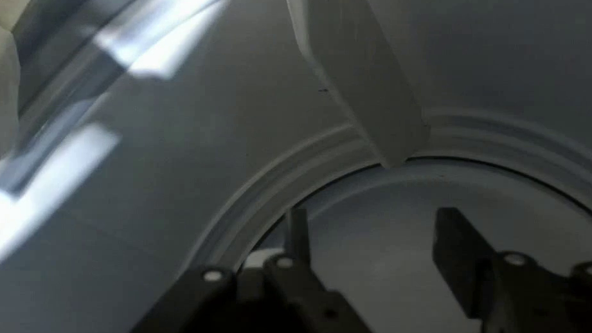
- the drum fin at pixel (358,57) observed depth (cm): 49.8
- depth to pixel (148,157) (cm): 58.0
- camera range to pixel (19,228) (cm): 49.9
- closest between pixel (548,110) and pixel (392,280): pixel (548,110)
